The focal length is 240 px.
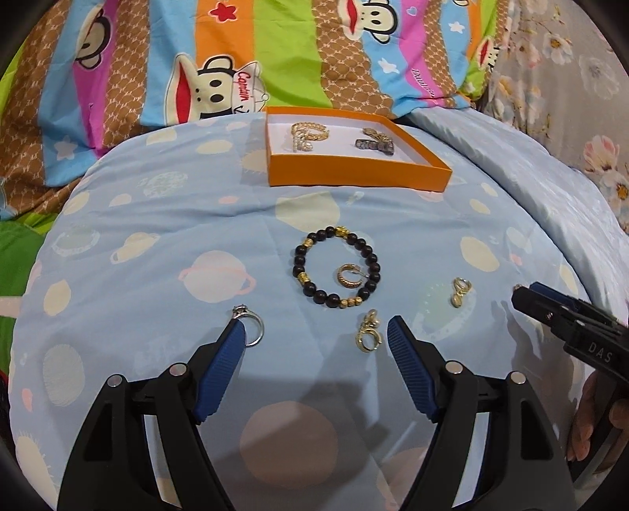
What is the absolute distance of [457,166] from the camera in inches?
13.21

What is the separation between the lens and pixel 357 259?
0.555 feet

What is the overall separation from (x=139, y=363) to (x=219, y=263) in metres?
0.08

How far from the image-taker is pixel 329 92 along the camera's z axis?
448mm

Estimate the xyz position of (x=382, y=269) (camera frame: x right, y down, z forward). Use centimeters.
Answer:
(4.8, 1.0, 16.5)

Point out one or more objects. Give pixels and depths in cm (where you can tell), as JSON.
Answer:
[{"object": "blue bedspread", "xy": [165, 220], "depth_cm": 17.3}, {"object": "orange box", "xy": [354, 179], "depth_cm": 22.4}, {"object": "beaded bracelet", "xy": [311, 275]}, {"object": "silver ring", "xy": [252, 328]}, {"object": "gold drop earring", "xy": [368, 332], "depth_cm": 13.2}]

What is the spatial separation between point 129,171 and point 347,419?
1.085 ft

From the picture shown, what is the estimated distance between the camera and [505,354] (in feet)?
0.41

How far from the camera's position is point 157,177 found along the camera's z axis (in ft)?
0.71

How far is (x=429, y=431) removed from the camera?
94 millimetres

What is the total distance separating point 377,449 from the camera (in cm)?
8.8

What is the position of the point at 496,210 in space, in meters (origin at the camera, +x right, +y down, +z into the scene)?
(0.246, -0.060, 0.255)

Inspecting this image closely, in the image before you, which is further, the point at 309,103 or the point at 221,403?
the point at 309,103

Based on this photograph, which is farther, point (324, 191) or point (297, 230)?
point (324, 191)

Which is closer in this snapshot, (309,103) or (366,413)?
(366,413)

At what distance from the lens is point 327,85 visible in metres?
0.45

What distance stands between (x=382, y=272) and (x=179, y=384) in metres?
0.14
